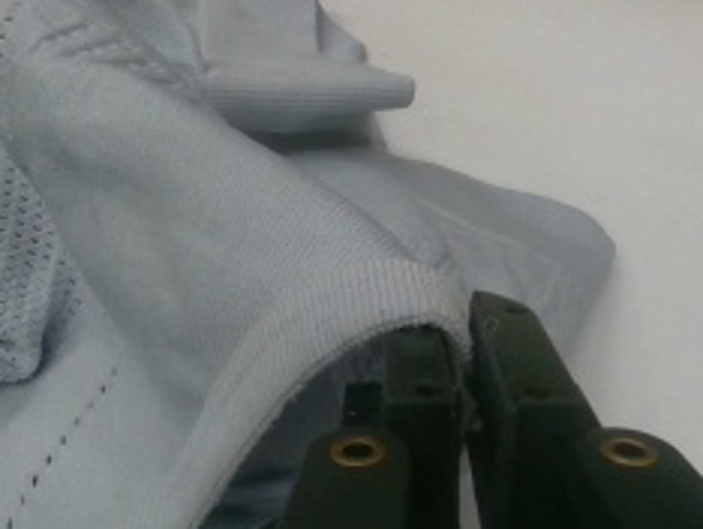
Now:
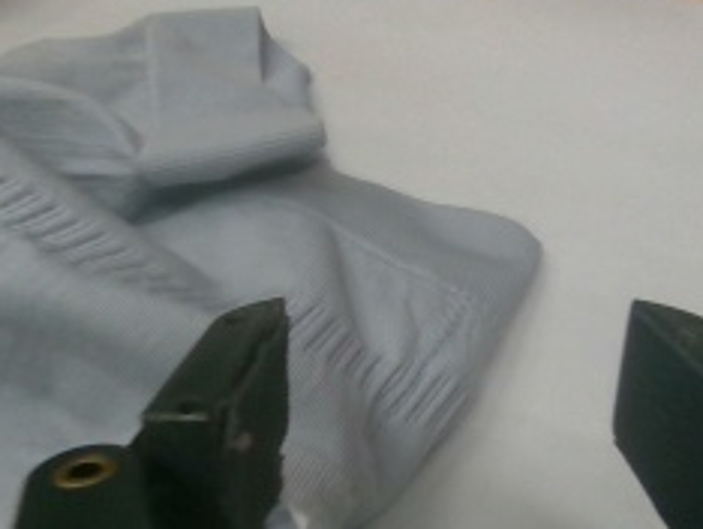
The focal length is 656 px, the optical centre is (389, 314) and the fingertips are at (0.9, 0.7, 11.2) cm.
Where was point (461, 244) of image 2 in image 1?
[538, 227]
